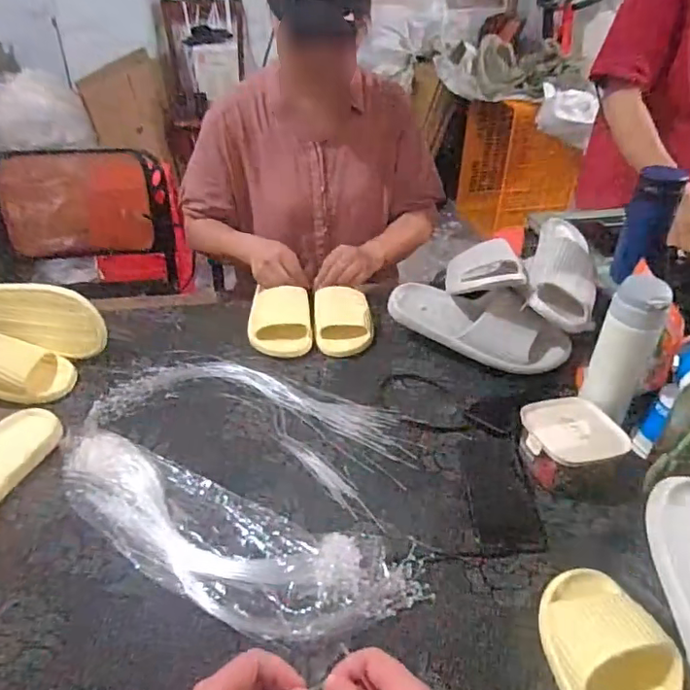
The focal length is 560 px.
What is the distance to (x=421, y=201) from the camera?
1152 millimetres

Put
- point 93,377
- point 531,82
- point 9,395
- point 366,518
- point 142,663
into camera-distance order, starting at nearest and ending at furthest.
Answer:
1. point 142,663
2. point 366,518
3. point 9,395
4. point 93,377
5. point 531,82

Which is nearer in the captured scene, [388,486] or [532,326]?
[388,486]

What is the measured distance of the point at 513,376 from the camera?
0.85 metres

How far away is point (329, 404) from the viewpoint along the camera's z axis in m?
0.81

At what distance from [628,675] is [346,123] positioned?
3.027ft

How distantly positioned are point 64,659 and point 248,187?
82.1 centimetres

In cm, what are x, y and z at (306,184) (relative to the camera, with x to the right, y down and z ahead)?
(-7.3, -30.6, 106.9)

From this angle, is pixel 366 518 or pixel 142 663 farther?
pixel 366 518

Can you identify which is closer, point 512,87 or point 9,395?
point 9,395

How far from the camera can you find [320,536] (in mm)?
614

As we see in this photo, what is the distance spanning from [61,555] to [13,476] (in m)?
0.12

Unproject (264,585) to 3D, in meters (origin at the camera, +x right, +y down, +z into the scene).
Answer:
(-0.081, 0.242, 0.566)

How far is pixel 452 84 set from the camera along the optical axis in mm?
2630

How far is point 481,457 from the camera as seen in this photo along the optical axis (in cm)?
73.1

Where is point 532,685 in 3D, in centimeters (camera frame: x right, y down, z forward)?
(17.0, 30.9, 50.9)

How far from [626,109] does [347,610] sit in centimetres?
102.5

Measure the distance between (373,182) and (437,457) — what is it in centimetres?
60.4

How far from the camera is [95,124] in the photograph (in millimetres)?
2354

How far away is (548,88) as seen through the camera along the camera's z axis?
2.50m

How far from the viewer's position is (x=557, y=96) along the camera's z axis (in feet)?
8.16

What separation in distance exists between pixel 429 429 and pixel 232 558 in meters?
0.32

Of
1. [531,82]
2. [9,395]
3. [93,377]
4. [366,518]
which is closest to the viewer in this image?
[366,518]
